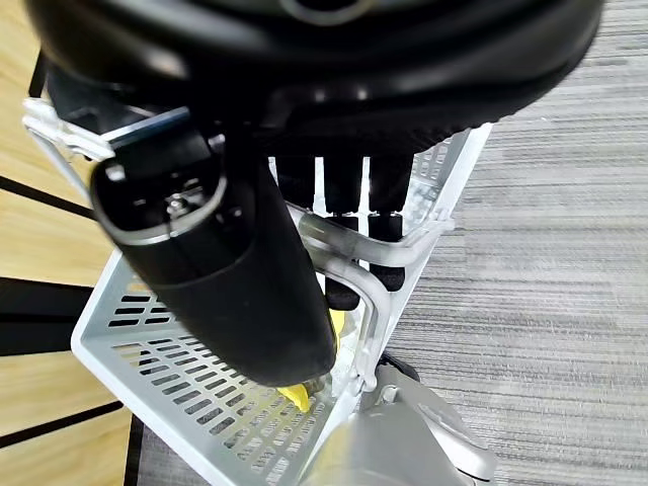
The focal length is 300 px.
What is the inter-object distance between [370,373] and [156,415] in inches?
8.70

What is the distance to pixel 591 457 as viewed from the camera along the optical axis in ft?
1.612

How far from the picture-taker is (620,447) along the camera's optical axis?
0.486 meters

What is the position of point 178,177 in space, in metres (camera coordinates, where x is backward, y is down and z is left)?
(-0.053, -0.013, 0.025)

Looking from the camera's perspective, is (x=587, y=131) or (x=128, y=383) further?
(x=587, y=131)

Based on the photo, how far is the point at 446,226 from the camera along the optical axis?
0.149 meters

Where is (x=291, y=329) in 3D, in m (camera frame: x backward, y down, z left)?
(-0.076, 0.019, 0.008)

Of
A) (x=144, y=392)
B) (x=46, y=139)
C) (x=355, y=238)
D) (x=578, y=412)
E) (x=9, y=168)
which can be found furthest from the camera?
(x=578, y=412)

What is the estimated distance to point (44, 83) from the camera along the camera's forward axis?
1.366 ft

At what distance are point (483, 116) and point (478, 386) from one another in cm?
60.9

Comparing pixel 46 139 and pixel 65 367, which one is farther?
pixel 65 367

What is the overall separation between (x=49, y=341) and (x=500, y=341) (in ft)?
2.350

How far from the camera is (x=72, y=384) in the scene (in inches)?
18.22

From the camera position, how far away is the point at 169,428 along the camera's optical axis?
0.259m

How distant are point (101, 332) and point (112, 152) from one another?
13.56 inches

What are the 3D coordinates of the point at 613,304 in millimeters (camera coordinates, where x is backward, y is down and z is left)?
(-530, 90, -506)

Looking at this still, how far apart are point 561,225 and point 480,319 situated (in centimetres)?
23.4

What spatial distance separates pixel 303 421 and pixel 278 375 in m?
0.259

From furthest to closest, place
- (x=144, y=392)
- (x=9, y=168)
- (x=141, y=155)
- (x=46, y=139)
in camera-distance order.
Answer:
(x=9, y=168) → (x=144, y=392) → (x=46, y=139) → (x=141, y=155)

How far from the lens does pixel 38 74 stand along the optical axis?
408 millimetres

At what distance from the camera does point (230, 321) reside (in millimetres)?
67

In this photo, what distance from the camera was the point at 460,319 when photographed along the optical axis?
0.575 m

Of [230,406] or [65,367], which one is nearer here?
[230,406]
